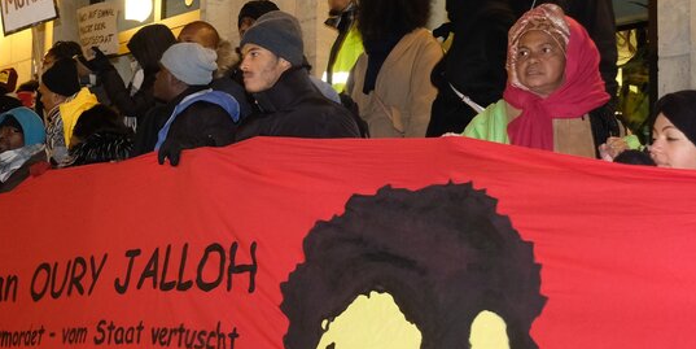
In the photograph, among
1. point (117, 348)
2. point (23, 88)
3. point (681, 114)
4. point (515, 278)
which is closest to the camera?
point (515, 278)

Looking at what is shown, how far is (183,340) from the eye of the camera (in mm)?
4076

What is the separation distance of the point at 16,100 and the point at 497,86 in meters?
5.12

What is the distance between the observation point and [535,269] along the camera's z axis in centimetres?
301

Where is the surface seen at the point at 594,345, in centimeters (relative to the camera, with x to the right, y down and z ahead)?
(62, 43, 284)

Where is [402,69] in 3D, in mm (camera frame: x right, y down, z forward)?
(274, -536, 5707)

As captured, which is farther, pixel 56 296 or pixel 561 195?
pixel 56 296

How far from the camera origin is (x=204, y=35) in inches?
281

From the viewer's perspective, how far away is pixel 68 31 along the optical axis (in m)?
13.3

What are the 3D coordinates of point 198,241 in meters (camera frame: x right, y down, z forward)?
(-0.57, 0.26, 4.20)

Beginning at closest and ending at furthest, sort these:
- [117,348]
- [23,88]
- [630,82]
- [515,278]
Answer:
1. [515,278]
2. [117,348]
3. [630,82]
4. [23,88]

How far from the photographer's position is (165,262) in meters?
4.32

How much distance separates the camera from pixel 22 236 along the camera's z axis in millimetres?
5304

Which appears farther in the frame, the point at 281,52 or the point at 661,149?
the point at 281,52

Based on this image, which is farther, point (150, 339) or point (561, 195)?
point (150, 339)

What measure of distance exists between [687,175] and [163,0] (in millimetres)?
10375

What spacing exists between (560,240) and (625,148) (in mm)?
1255

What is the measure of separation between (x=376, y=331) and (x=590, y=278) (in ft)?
2.32

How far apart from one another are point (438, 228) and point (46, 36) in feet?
35.4

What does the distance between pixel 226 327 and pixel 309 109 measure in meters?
1.08

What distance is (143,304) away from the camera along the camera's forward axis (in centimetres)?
434

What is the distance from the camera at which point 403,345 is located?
3235 millimetres

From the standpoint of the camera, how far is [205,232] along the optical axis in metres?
4.18
